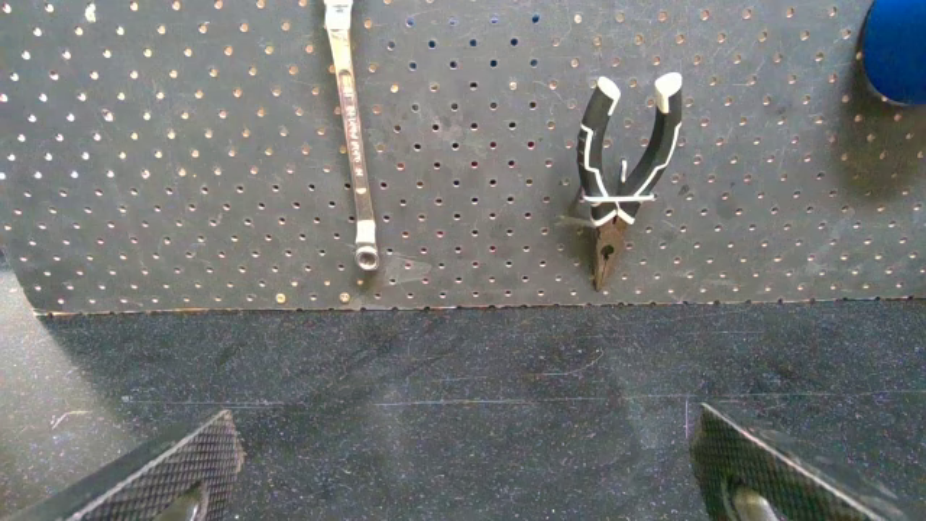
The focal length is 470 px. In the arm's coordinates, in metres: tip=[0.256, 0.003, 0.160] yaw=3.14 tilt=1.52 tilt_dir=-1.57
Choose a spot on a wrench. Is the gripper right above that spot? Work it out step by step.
Wrench: pixel (350, 132)
Spot straight below the gripper: below the picture
Offset right in the picture ≈ -0.080 m
Offset up in the picture ≈ 0.233 m
Picture right, in the arm's axes = (cos(yaw), sin(yaw)) = (cos(3.14), sin(3.14)) = (-1.000, 0.002)
Picture up, in the arm's axes = (-sin(yaw), cos(yaw)) = (-0.002, -1.000)
Move = offset right × picture right + offset up × picture up = -0.080 × (-1.000, 0.002) + 0.233 × (-0.002, -1.000) = (0.080, -0.233) m
Target = tip + move = (0.256, 0.003) + (0.080, -0.233) = (0.336, -0.230) m
Length of the move = √(0.080² + (-0.233)²) = 0.246 m
Lined up (within 0.02 m)? 0.246 ≥ 0.02, so no
